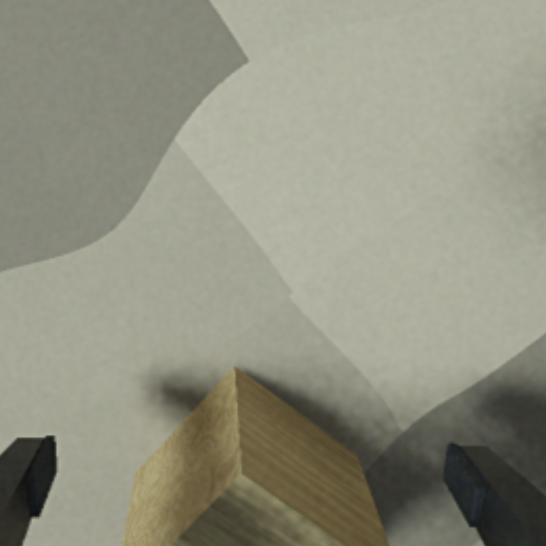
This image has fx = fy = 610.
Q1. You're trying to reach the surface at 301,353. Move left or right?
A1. right

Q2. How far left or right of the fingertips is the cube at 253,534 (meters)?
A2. right: 0.001 m

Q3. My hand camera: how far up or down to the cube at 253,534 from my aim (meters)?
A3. down: 0.019 m

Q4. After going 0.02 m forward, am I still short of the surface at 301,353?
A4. yes

